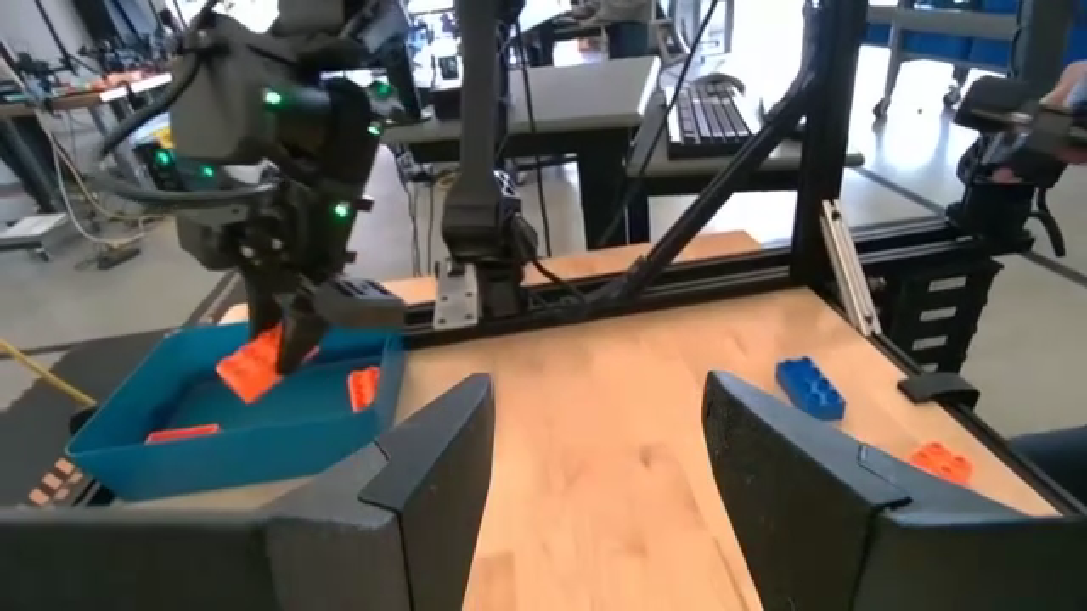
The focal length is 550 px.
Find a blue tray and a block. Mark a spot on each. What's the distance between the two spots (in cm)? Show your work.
Blue tray: at (289, 433), depth ≈ 43.8 cm
Block: at (805, 384), depth ≈ 47.5 cm
Difference across the image ≈ 43.2 cm
Depth difference = 47.5 - 43.8 = 3.7 cm
Straight-line distance = sqrt(difference across the image^2 + depth difference^2) = sqrt(43.2^2 + 3.7^2) = 43.4 cm
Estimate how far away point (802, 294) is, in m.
0.63
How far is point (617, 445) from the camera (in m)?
0.47
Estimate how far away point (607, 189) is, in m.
0.91
